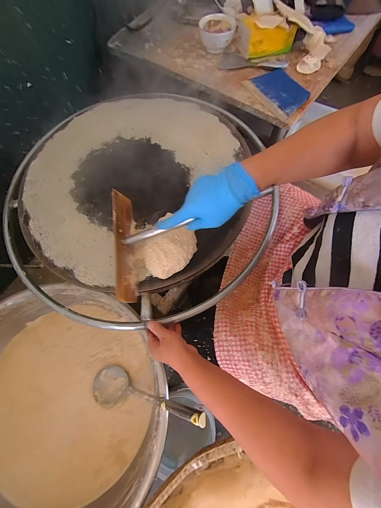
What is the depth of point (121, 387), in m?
0.48
